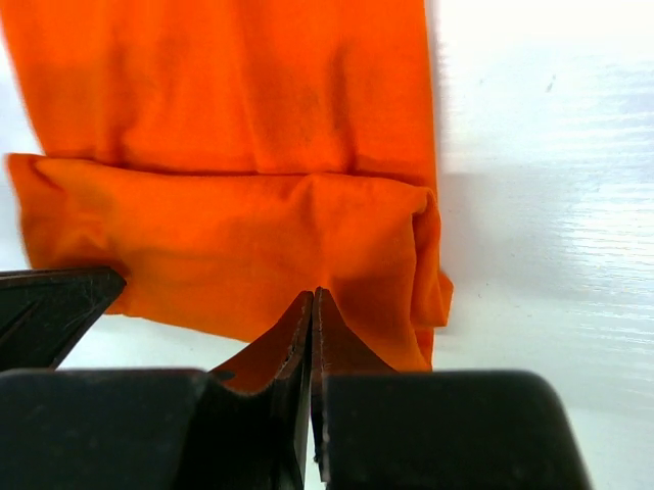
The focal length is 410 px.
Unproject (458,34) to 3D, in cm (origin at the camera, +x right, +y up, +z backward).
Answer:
(4.2, 7.0, -13.1)

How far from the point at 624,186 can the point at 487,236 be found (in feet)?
0.15

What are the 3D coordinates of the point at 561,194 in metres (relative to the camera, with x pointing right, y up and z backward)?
(0.080, 0.019, -0.139)

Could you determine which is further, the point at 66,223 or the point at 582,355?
the point at 66,223

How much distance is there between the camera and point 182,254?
187 mm

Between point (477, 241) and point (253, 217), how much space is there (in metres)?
0.09

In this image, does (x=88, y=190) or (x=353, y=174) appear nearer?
(x=353, y=174)

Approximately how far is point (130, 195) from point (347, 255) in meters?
0.11

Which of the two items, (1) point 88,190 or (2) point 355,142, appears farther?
(1) point 88,190

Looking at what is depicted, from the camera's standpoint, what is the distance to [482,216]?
0.495 feet

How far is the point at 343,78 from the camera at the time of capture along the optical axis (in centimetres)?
14.5

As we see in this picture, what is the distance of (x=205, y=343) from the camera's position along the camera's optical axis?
23.3 cm

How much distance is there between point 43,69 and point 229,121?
10.6 cm

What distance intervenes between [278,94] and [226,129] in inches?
1.21

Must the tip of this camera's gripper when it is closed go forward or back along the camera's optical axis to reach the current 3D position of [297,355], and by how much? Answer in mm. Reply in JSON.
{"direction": "back", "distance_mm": 62}

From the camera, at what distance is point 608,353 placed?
0.15 m

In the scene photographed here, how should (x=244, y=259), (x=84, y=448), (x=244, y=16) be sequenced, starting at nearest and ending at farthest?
(x=84, y=448) < (x=244, y=16) < (x=244, y=259)

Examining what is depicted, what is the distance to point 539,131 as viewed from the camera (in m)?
0.13

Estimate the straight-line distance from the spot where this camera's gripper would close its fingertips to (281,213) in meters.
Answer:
0.04

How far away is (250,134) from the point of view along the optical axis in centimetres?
16.5

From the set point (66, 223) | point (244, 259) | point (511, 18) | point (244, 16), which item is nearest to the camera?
point (511, 18)

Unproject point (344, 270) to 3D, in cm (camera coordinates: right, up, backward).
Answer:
(0.6, -0.9, -15.7)

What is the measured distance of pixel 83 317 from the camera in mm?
189

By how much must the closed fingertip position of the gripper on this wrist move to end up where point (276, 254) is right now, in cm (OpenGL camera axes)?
(-1.7, 1.6, -2.3)

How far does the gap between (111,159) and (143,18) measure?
0.219 feet

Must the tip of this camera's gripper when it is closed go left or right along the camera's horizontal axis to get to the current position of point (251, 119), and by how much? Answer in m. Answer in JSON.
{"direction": "left", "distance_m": 0.025}

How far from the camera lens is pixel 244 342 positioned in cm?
20.0
